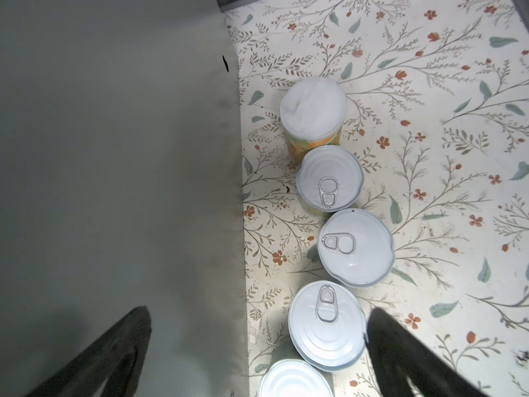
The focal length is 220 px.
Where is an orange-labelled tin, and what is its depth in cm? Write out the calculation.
Pixel: (313, 110)
Edge pixels: (304, 78), (323, 145)
Apparent span = √((323 − 304)² + (145 − 78)²) = 70 px
True span ≈ 7.7 cm
Distance = focal length × true span ÷ apparent span = 220 × 7.7 ÷ 70 = 24.2 cm
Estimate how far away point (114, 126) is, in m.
0.12
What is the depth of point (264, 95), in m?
0.38
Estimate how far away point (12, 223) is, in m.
0.07
